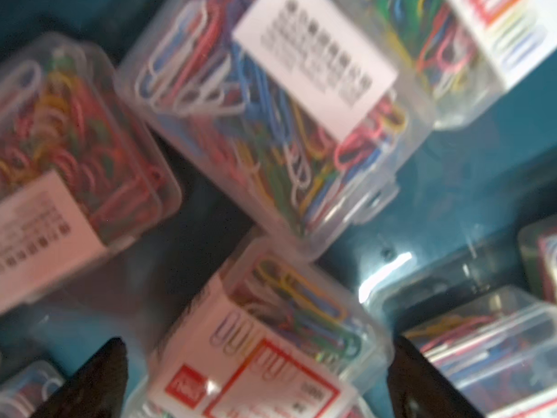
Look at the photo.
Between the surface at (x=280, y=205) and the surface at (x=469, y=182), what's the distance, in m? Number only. 0.070
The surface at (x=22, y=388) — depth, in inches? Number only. 3.9
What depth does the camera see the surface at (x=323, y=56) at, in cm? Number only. 7.1
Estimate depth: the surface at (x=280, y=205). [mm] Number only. 83
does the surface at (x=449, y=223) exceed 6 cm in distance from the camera yes
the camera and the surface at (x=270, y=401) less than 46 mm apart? no
